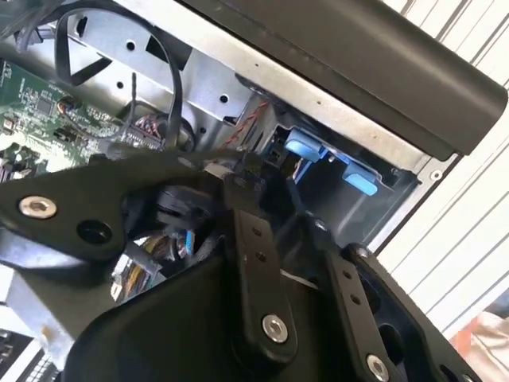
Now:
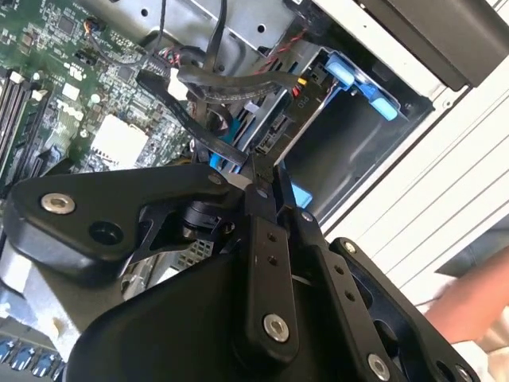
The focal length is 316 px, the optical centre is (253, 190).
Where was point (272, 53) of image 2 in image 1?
[241, 121]
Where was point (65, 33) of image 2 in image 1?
[44, 113]
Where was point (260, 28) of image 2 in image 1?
[223, 98]
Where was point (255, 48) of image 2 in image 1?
[221, 119]
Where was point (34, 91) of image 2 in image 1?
[16, 173]
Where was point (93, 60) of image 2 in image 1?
[72, 137]
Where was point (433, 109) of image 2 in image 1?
[419, 182]
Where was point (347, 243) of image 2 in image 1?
on the gripper
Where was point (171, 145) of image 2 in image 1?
hidden
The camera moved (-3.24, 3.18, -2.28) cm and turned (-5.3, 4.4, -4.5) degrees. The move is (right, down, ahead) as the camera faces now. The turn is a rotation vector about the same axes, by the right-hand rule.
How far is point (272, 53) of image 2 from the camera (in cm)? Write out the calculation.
In image 1: (241, 121)
Lens distortion: small
With the camera's turn undone = (241, 121) rotated by (5.3, -4.4, 4.5) degrees = (223, 87)
Shift in x = 223 − 272 = -49 px
Pixels from centre = 223 − 253 = -30 px
Depth = (focal length × move right − pixels from centre × move ahead) / shift = (316 × (-3.24) − (-30) × (-2.28)) / (-49) = (-1023.84 − 68.4) / (-49) = -1092.24 / (-49) = 22.3 cm
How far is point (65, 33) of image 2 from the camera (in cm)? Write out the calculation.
In image 1: (44, 113)
Lens distortion: small
With the camera's turn undone = (44, 113) rotated by (5.3, -4.4, 4.5) degrees = (8, 57)
Shift in x = 8 − 65 = -57 px
Pixels from centre = 8 − 253 = -245 px
Depth = (focal length × move right − pixels from centre × move ahead) / shift = (316 × (-3.24) − (-245) × (-2.28)) / (-57) = (-1023.84 − 558.6) / (-57) = -1582.44 / (-57) = 27.8 cm
